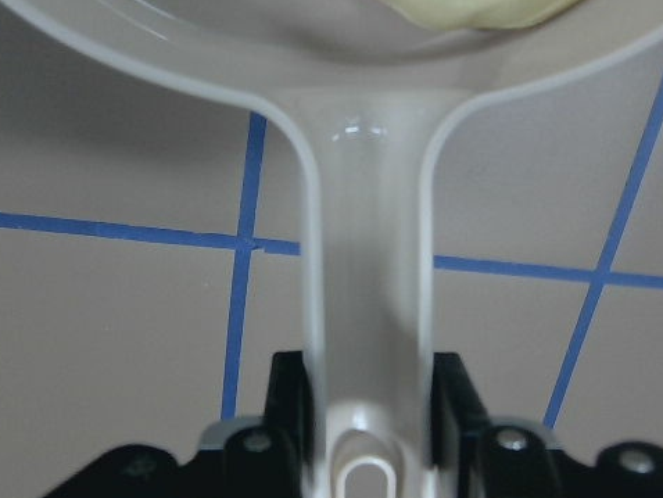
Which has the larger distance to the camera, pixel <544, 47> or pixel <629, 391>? pixel <629, 391>
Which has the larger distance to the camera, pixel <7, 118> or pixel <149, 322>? pixel <149, 322>
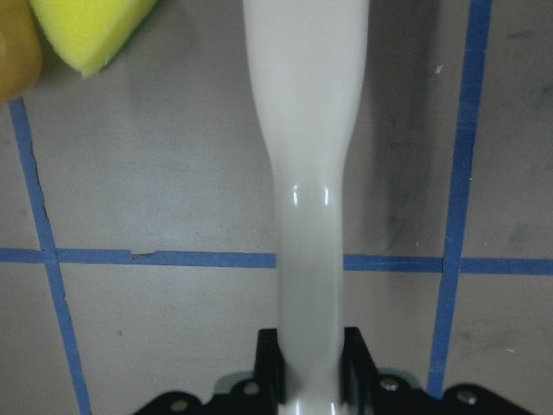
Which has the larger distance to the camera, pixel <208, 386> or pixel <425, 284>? pixel <208, 386>
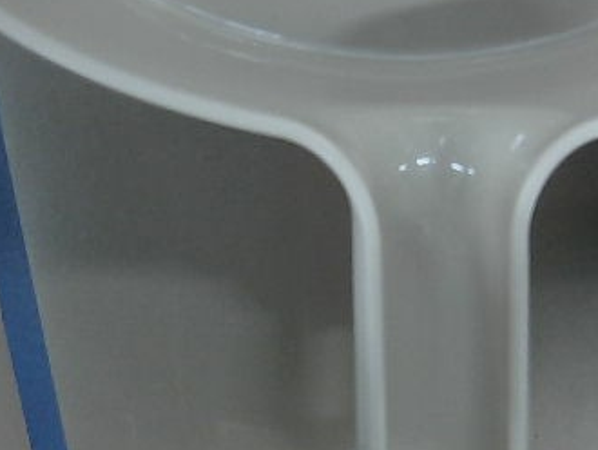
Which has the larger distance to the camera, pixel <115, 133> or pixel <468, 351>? pixel <115, 133>
